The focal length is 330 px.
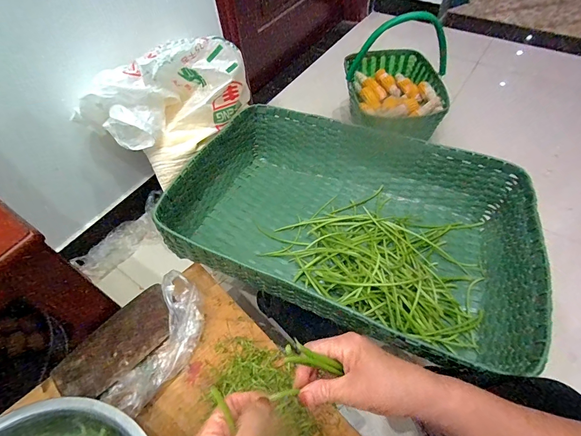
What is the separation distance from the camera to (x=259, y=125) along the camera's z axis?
0.84m

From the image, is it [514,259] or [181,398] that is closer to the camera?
[181,398]

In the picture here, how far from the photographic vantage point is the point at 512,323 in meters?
0.53

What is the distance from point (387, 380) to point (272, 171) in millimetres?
643

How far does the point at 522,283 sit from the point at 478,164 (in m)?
0.26

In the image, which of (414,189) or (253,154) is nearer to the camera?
(414,189)

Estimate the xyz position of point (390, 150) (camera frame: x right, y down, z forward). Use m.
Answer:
(0.230, -0.157, 0.765)

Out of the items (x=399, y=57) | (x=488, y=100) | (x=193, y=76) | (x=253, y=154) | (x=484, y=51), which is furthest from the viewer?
(x=488, y=100)

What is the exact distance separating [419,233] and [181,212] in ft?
1.61

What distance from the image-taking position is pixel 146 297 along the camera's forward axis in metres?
0.59

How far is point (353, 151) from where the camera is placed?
80.5 cm

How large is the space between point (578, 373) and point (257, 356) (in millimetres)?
692

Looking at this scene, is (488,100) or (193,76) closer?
(193,76)

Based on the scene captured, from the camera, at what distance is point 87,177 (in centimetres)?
85.4

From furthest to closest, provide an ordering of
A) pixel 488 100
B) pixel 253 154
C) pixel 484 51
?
pixel 488 100 > pixel 484 51 > pixel 253 154

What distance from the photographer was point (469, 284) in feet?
2.13

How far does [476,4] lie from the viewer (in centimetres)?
166.3

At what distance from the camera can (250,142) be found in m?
0.86

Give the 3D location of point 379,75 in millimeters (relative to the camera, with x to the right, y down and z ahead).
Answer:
(296, -479, 1109)

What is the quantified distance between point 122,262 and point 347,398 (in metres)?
0.84

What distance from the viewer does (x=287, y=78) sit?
148.0 cm

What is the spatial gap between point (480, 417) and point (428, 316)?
32.1 centimetres

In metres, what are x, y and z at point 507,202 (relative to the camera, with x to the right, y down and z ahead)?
(0.448, -0.032, 0.691)
